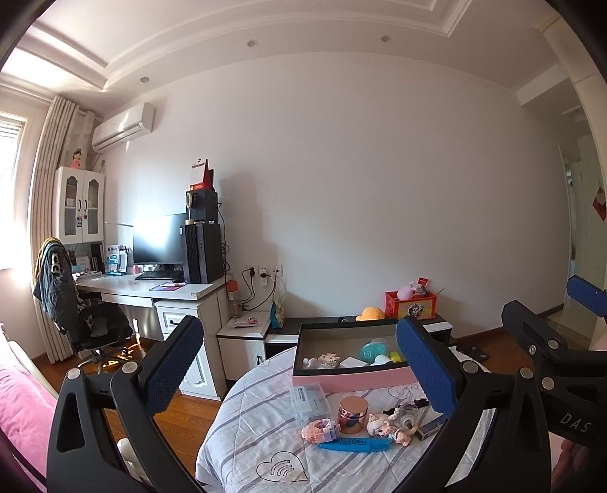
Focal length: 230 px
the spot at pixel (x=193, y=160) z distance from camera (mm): 1645
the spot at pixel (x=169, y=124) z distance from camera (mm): 1648
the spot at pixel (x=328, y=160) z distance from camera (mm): 1569
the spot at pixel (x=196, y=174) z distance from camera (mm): 1383
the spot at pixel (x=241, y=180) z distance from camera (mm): 1620
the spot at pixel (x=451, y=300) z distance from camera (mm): 1552
